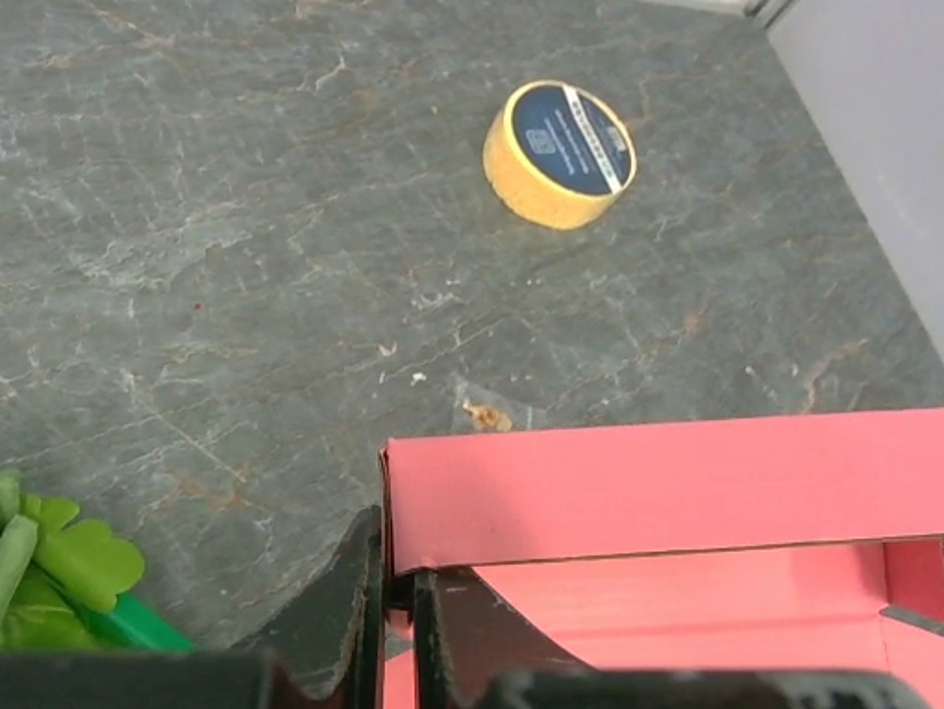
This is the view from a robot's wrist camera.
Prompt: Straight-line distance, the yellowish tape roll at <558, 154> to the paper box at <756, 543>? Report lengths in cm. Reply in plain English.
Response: The estimated distance from the paper box at <756, 543> to the yellowish tape roll at <558, 154> is 44.0 cm.

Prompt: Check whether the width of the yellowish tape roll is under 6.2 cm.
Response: No.

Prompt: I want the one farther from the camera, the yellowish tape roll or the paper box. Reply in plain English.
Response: Comparing the yellowish tape roll with the paper box, the object at greater depth is the yellowish tape roll.

